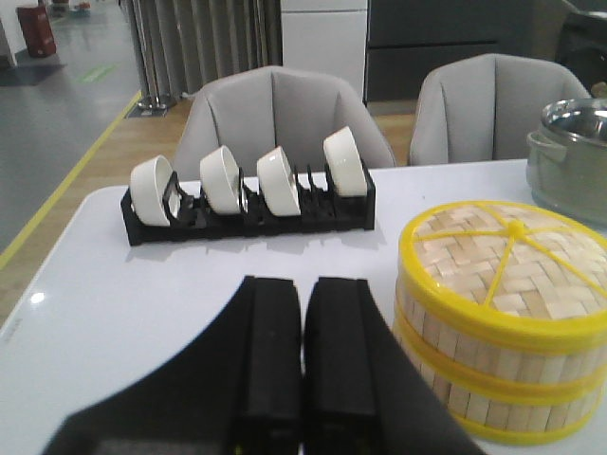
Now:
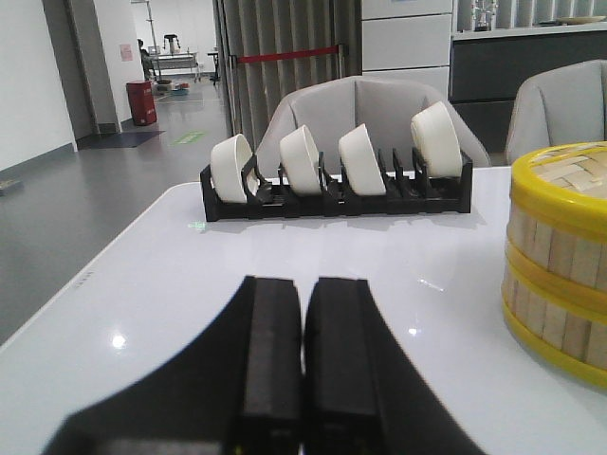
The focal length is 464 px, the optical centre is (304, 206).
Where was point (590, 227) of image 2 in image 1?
[450, 319]
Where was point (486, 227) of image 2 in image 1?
[386, 248]
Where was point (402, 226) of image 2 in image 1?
[315, 247]
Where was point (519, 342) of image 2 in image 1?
hidden
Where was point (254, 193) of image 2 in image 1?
[176, 215]
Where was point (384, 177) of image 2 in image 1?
[299, 193]
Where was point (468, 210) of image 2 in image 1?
[372, 227]
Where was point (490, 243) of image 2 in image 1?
[390, 267]
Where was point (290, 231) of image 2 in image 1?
[213, 256]
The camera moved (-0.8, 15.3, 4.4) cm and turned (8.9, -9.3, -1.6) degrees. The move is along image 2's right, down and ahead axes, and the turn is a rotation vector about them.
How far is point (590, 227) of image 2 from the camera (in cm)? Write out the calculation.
Match in image 1: (450, 319)
Lens distortion: small
Without the rotation = (450, 319) rotated by (-8.9, 9.3, 1.6) degrees = (544, 416)
Shift in y = 416 - 227 = 189 px
Pixels from centre = 416 - 206 = 210 px
Depth = (focal length · move down - pixels from centre · move ahead) / shift = (464 · 15.3 - 210 · 4.4) / 189 = (7099.2 - 924) / 189 = 6175.2 / 189 = 32.7 cm
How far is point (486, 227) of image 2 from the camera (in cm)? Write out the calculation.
Match in image 1: (386, 248)
Lens distortion: small
Without the rotation = (386, 248) rotated by (-8.9, 9.3, 1.6) degrees = (468, 330)
Shift in y = 330 - 227 = 103 px
Pixels from centre = 330 - 206 = 124 px
Depth = (focal length · move down - pixels from centre · move ahead) / shift = (464 · 15.3 - 124 · 4.4) / 103 = (7099.2 - 545.6) / 103 = 6553.6 / 103 = 63.6 cm
